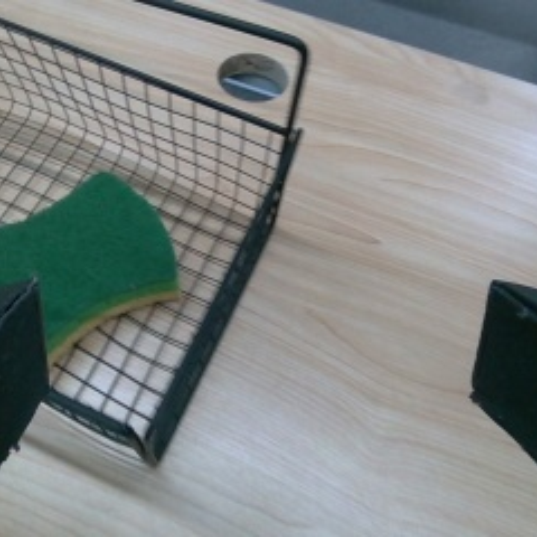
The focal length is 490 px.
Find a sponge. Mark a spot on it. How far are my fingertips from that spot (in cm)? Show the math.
Where the fingertips would meet: pixel (256, 296), depth ≈ 11.2 cm
Sponge: pixel (92, 245), depth ≈ 23.2 cm
Ahead = object depth - fingertip depth = 23.2 - 11.2 = 12.0 cm
Right of the fingertips ≈ -6.9 cm
Down from the fingertips ≈ -1.7 cm
Distance = √(ahead² + right² + down²) = √(12.0² + (-6.9)² + (-1.7)²) = 13.9 cm
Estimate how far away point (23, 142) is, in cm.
29.6
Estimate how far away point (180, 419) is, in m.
0.222
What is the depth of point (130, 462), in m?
0.213
